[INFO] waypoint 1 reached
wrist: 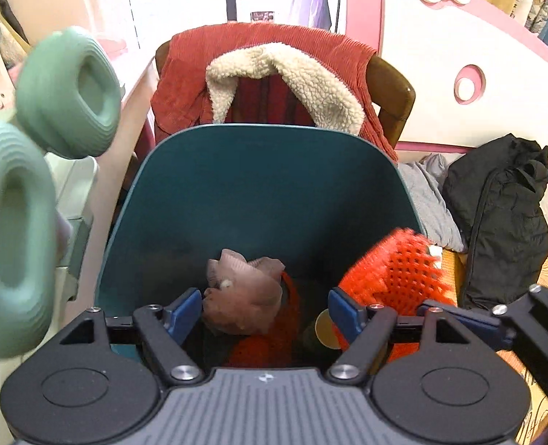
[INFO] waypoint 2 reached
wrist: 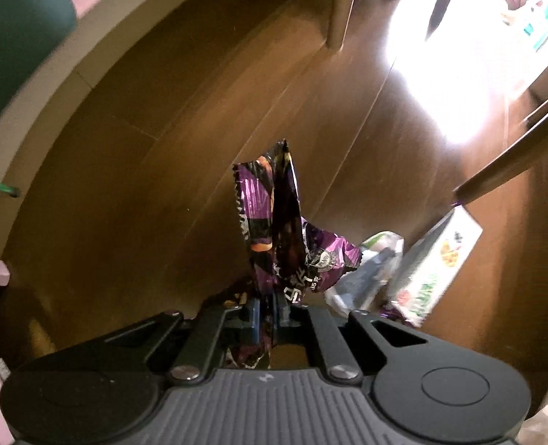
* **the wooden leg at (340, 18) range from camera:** 36.9 cm.
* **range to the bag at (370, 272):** 29.3 cm.
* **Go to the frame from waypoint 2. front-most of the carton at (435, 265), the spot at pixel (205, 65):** The carton at (435, 265).
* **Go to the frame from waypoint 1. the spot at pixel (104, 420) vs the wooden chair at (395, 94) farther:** The wooden chair at (395, 94).
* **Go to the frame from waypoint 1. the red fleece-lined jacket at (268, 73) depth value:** 34.8 cm.
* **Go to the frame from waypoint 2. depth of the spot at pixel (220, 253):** 34.1 cm.
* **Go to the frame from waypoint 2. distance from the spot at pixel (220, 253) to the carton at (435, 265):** 26.9 cm.
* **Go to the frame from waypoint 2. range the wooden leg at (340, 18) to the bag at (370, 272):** 42.2 cm.
